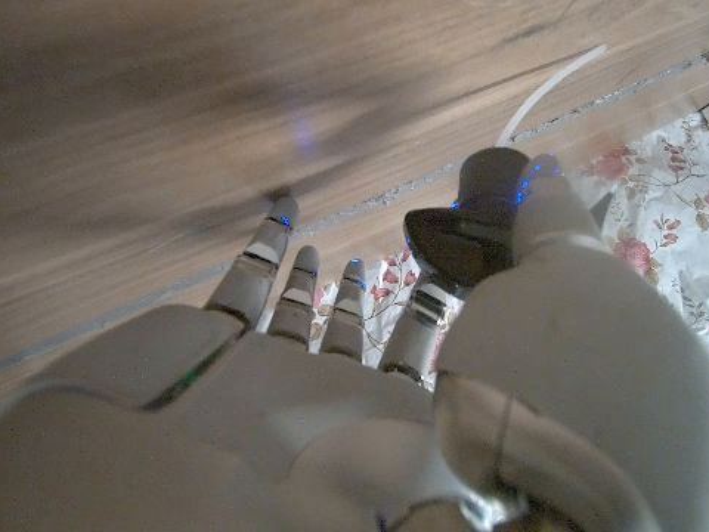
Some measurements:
How much more distant from the viewpoint is the surface at <683, 217> than the surface at <491, 36>, in centimeters?
about 38.8 centimetres
What's the camera depth reading for the surface at <206, 116>, in centimeters?
about 11.2 centimetres
Compare the depth of the surface at <603, 46> and the surface at <432, 58>; which is closer to the camera?
the surface at <432, 58>
Give me the range from the camera to the surface at <643, 76>. In centimeters, please.
about 26.8 centimetres
Quick one: depth of the surface at <497, 123>, in centimeters?
about 22.2 centimetres
